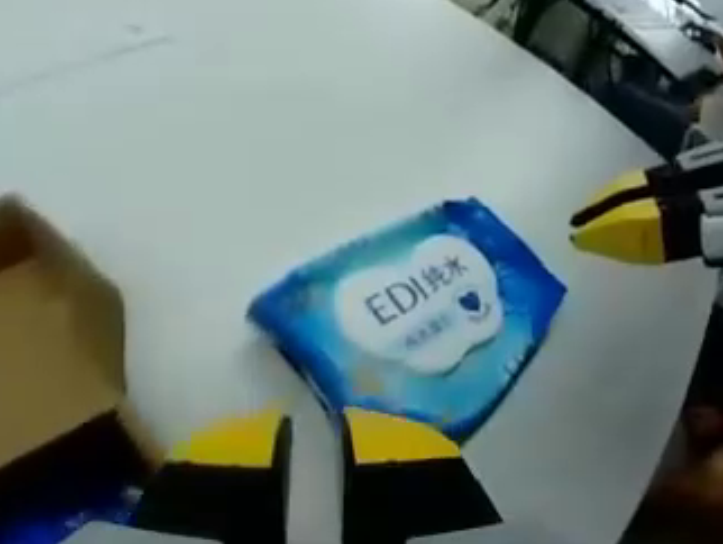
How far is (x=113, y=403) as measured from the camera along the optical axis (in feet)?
0.45

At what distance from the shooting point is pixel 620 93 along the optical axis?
4.362ft

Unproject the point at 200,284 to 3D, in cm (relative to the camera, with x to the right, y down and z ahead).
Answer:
(-9.5, 0.9, 27.0)

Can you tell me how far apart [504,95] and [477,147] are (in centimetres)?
13.1

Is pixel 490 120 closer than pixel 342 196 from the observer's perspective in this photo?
No

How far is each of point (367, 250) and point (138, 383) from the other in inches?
5.80

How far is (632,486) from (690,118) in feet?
4.70

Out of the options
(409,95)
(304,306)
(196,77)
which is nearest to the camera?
(304,306)

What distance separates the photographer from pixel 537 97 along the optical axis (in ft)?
1.74

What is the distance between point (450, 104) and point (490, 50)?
7.64 inches

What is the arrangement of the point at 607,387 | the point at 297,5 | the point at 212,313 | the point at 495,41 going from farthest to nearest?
the point at 495,41, the point at 297,5, the point at 607,387, the point at 212,313

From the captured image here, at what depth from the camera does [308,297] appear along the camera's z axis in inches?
9.61

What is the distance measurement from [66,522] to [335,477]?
0.14 m

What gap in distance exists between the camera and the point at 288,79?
1.347 ft

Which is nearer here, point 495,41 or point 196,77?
point 196,77

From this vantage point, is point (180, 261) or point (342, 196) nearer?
point (180, 261)

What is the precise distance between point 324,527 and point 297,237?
0.18 metres

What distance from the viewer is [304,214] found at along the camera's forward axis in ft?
1.06

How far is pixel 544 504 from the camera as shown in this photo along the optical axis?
24.8cm

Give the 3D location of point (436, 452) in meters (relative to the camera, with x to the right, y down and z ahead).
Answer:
(0.017, 0.039, 0.096)

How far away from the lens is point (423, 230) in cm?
29.7

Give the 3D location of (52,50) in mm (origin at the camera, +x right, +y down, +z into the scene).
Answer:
(-299, -207, 351)

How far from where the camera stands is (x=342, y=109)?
40.5cm
